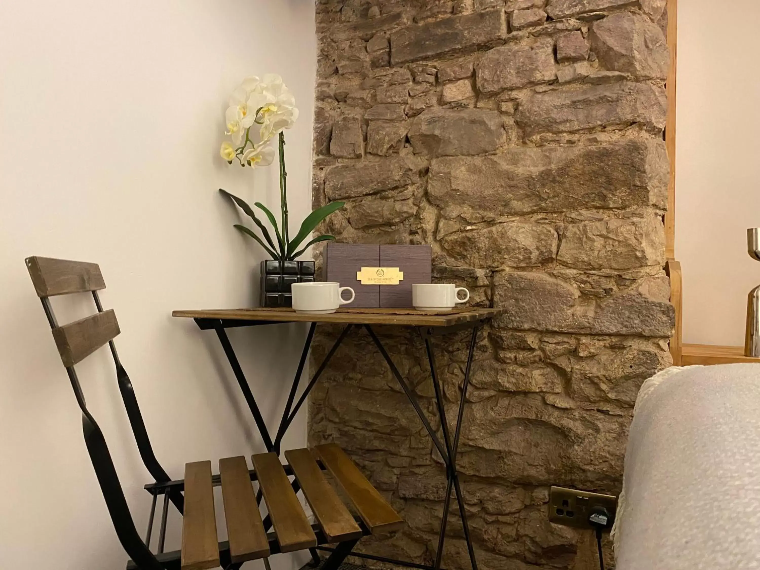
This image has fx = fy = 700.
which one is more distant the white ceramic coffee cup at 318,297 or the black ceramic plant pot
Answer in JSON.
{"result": "black ceramic plant pot"}
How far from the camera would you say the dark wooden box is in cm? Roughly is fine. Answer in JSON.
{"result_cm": 148}
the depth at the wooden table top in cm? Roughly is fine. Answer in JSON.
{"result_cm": 126}
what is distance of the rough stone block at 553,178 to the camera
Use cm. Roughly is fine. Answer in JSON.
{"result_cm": 151}
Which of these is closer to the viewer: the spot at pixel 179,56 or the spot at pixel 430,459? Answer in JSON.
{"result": "spot at pixel 179,56"}
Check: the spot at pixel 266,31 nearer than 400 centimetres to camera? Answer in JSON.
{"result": true}
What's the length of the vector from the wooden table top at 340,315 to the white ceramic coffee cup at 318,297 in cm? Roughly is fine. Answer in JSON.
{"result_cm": 6}
